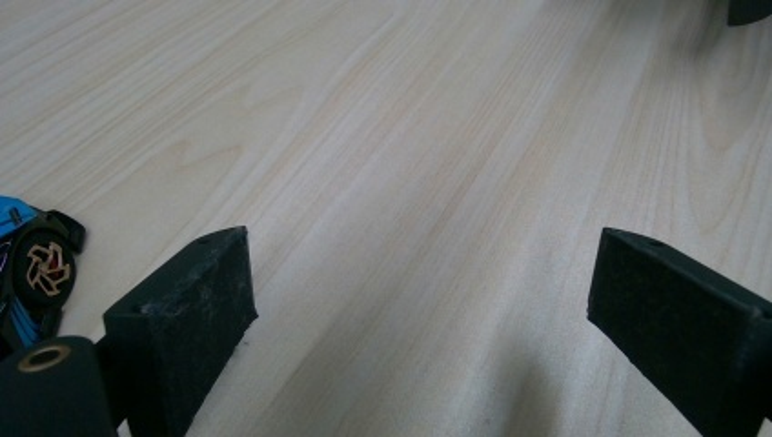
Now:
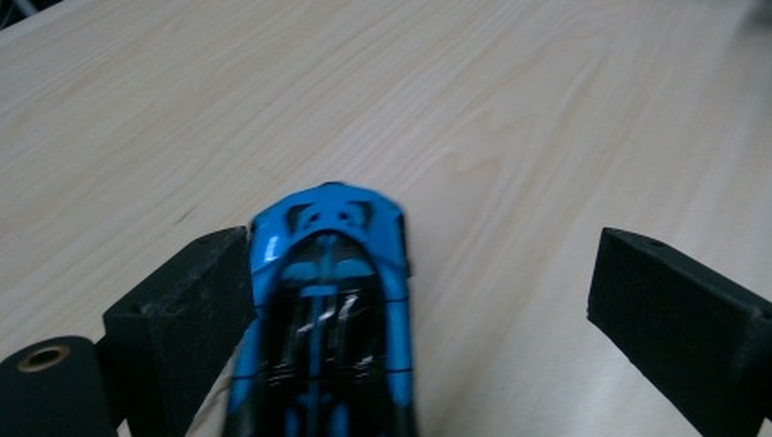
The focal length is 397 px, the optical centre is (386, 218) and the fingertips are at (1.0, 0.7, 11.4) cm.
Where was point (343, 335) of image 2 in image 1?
out of view
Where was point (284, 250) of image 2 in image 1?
out of view
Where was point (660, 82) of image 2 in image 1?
[464, 41]
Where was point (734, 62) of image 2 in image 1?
[551, 17]
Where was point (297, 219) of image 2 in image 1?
out of view
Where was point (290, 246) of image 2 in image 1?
out of view
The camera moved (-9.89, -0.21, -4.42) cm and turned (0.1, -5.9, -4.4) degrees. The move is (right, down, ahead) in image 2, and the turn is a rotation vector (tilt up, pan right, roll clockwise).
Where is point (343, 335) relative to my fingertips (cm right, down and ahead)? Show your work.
Match in image 1: out of view, so can't triangulate
Depth ≈ 13.0 cm
Right of the camera = (x - centre x) × depth / focal length = (343 - 386) × 13.0 / 397 = -1.4 cm
Down from the camera = (y - centre y) × depth / focal length = (335 - 218) × 13.0 / 397 = 3.8 cm
From the fingertips = (right, down, depth) - fingertips = (-1.4, 3.8, 13.0) - (1.0, 0.7, 11.4) = (-2.4, 3.1, 1.6) cm
Between the fingers? no
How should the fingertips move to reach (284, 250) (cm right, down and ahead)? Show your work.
Match in image 1: out of view, so can't triangulate
Depth ≈ 15.7 cm
Right of the camera = (x - centre x) × depth / focal length = (284 - 386) × 15.7 / 397 = -4.0 cm
Down from the camera = (y - centre y) × depth / focal length = (250 - 218) × 15.7 / 397 = 1.3 cm
From the fingertips = (right, down, depth) - fingertips = (-4.0, 1.3, 15.7) - (1.0, 0.7, 11.4) = (-5.0, 0.6, 4.3) cm
Between the fingers? no
